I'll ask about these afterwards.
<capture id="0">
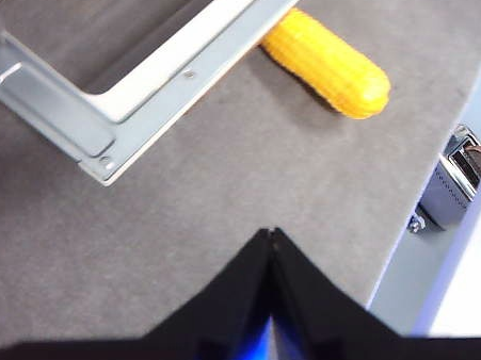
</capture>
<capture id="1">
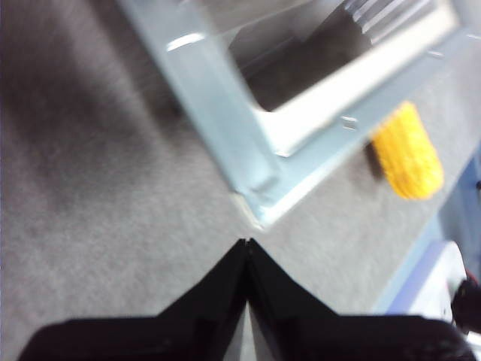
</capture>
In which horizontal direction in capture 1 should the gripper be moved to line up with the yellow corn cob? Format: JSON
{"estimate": "right"}
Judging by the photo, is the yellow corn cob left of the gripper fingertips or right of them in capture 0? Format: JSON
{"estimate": "right"}
